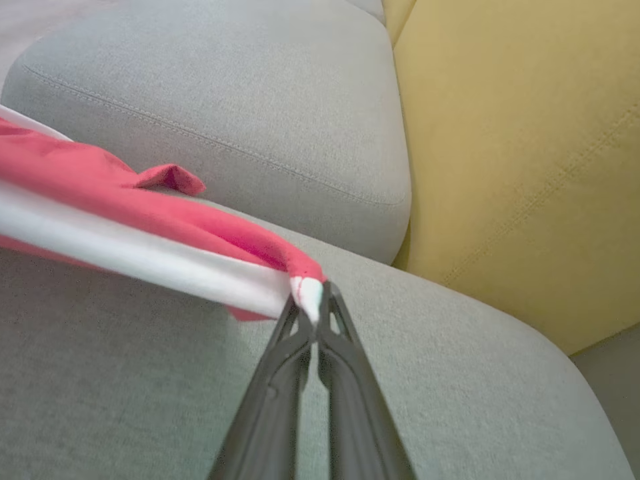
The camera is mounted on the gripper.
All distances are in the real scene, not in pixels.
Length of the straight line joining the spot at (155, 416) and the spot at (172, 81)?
399 mm
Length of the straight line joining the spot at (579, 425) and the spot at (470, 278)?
198 mm
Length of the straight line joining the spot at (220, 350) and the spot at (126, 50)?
425 mm
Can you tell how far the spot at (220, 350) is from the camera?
177 mm
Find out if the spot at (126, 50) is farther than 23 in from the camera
no
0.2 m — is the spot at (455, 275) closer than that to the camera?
no
